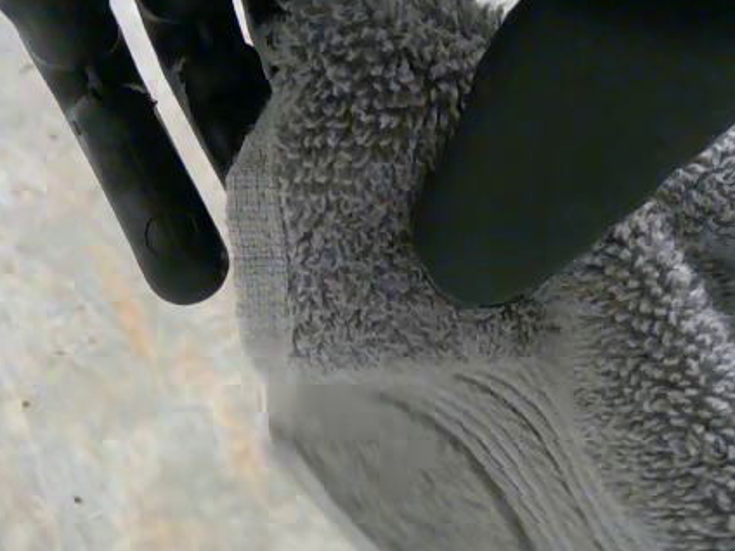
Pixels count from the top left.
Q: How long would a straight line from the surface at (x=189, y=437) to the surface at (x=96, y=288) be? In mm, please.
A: Looks like 156 mm.
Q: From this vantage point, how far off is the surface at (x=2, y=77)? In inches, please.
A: About 25.3 in from the camera.
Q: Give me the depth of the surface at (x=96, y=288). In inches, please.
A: 23.6 in or so.
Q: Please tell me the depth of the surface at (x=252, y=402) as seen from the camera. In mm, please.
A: Somewhere near 576 mm.
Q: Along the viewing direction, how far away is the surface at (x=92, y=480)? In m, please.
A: Approximately 0.563 m.
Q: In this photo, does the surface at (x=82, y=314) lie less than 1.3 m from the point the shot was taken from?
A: Yes
